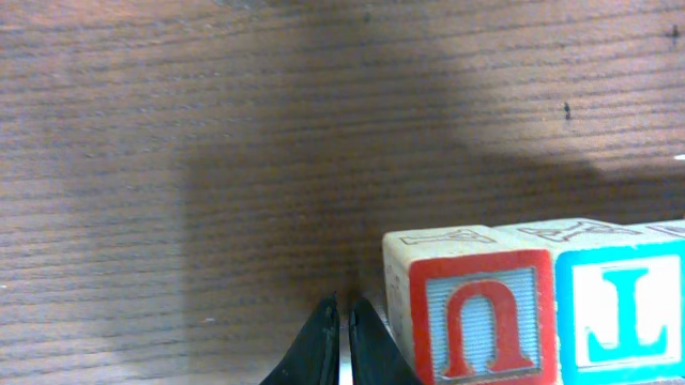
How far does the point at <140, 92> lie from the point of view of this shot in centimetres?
9.1 centimetres
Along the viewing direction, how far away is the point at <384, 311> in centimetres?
9.9 centimetres
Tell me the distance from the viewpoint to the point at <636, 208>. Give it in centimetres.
10.1 centimetres
